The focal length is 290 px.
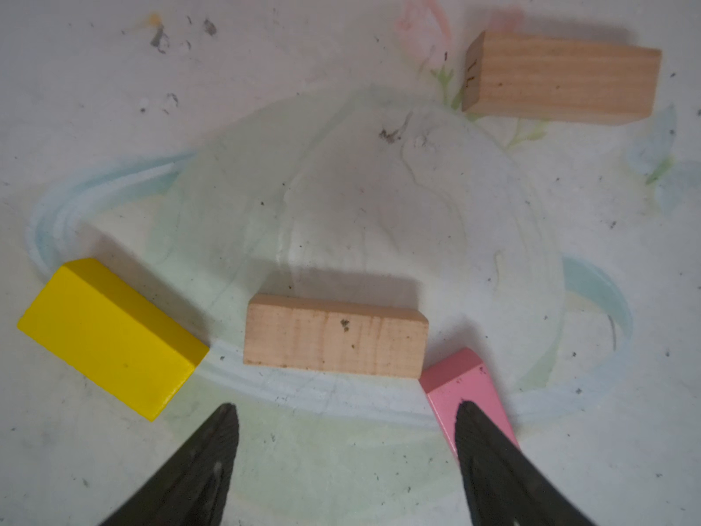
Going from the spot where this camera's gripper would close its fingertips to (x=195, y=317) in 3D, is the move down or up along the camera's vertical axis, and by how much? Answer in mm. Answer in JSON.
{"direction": "up", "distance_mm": 26}

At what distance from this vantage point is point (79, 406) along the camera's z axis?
5.17 inches

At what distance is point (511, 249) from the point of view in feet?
0.46

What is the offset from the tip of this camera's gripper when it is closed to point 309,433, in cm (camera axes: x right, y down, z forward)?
(-1.8, 2.8, 4.8)

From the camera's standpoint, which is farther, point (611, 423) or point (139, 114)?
point (611, 423)

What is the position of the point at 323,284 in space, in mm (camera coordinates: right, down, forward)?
(-12, 9, 133)

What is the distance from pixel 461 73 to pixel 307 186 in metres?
0.08

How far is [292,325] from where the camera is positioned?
4.73 inches

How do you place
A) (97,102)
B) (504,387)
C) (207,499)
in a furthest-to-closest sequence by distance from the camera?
(504,387), (97,102), (207,499)

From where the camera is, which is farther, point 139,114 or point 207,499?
point 139,114

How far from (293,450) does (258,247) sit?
0.303 feet

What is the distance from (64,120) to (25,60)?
2.3cm

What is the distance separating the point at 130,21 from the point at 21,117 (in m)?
0.06

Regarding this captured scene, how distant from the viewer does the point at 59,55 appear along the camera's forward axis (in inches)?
4.32

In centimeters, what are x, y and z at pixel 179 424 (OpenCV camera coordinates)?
(-7.8, 6.9, 13.7)

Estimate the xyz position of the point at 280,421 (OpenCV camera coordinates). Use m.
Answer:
(-0.033, 0.069, 0.141)

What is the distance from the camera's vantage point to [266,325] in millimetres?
119

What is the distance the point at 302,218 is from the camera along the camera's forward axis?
0.13 meters

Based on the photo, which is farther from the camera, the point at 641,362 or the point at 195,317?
the point at 641,362

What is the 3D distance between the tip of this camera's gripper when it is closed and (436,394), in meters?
0.05

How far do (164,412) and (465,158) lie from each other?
0.17 m

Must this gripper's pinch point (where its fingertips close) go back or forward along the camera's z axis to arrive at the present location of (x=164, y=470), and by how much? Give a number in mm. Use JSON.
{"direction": "back", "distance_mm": 27}

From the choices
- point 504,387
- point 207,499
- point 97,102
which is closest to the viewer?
point 207,499

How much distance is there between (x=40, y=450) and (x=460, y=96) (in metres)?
0.23

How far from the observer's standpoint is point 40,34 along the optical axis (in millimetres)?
108

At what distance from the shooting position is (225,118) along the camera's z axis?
119mm

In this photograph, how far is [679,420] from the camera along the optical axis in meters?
0.16
